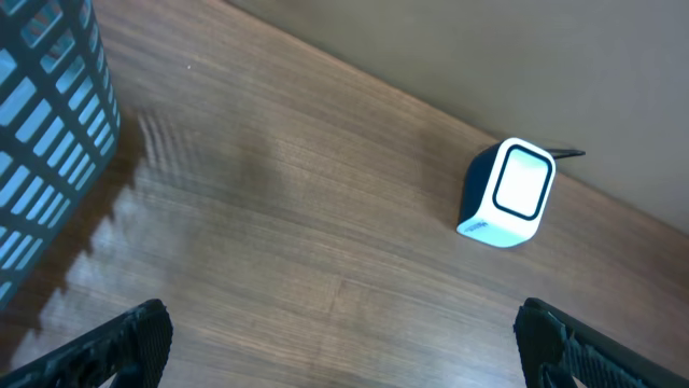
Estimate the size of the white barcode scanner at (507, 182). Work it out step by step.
Actual size ≈ 14.0 cm
Endpoints: (488, 244), (522, 140)
Size in pixels = √((522 − 488)² + (244 − 140)²) = 109 px
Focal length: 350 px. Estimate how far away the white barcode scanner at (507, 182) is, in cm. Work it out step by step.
Distance from the camera = focal length × actual size / size in pixels = 350 × 14.0 / 109 = 45.0 cm
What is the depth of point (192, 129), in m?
0.40
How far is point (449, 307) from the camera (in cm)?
43.7
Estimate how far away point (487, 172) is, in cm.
43.5
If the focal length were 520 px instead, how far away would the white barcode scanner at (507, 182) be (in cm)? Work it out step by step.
Distance from the camera = focal length × actual size / size in pixels = 520 × 14.0 / 109 = 66.8 cm
